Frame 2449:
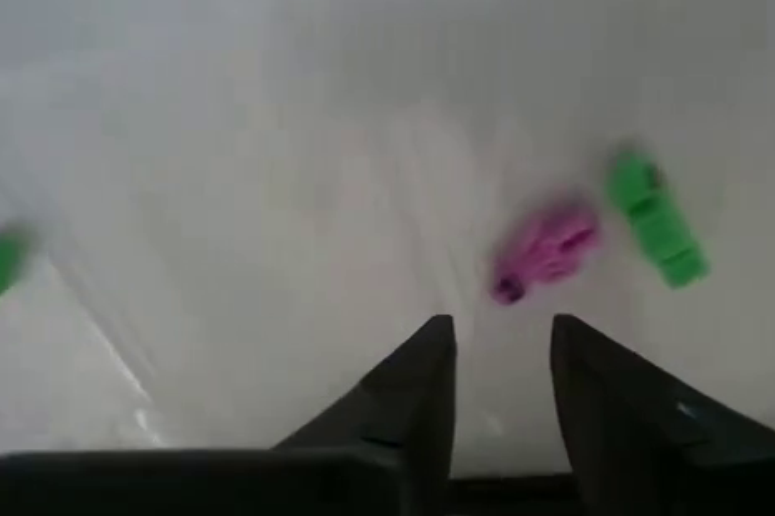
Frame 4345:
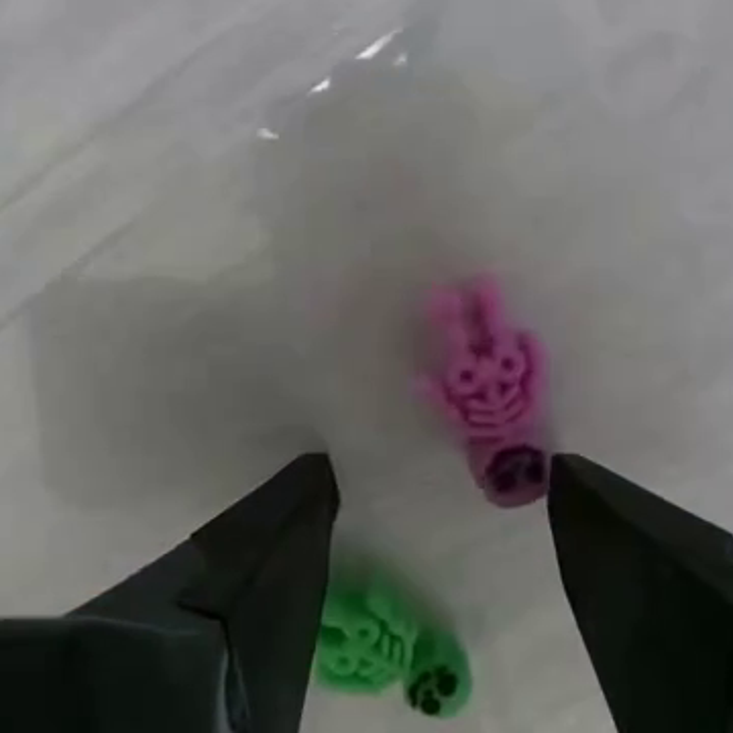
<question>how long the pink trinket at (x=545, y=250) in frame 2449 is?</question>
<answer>That's around 0.028 metres.</answer>
